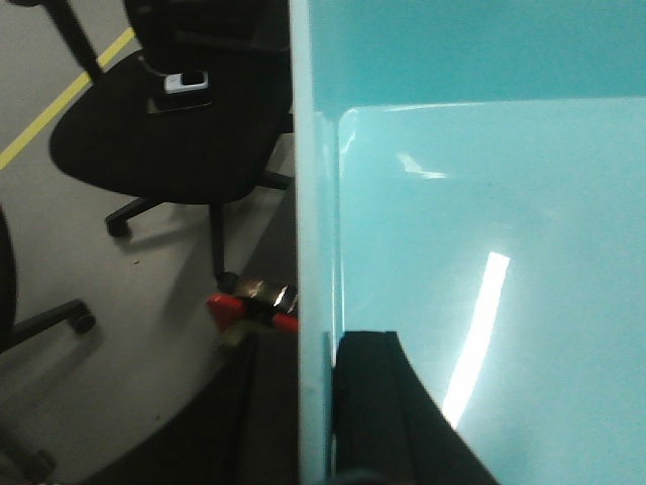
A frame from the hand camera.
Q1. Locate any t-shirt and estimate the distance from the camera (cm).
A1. I'd need a view that shows the t-shirt, and this one doesn't.

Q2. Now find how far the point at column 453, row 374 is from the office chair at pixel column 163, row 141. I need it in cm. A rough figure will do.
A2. The Euclidean distance from the office chair at pixel column 163, row 141 to the point at column 453, row 374 measures 100 centimeters.

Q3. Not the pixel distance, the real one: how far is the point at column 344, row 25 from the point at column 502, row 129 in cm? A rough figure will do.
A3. Straight-line distance, the point at column 344, row 25 to the point at column 502, row 129: 8 centimeters.

